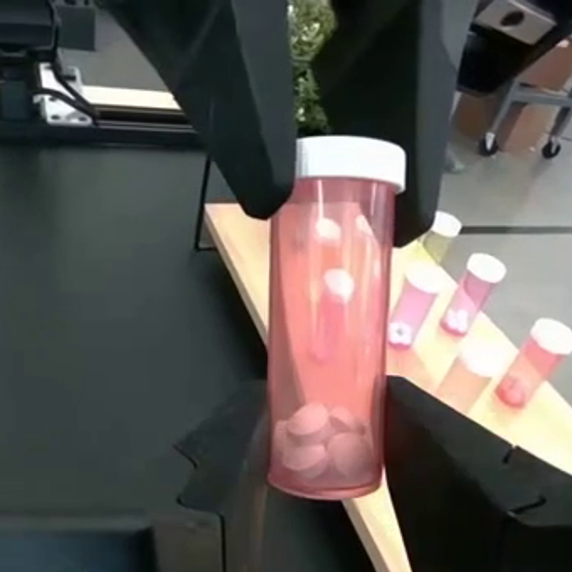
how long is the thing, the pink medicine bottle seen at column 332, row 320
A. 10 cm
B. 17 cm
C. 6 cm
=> C
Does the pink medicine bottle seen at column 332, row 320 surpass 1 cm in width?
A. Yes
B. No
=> A
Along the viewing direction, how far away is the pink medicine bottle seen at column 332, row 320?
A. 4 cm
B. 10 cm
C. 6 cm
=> B
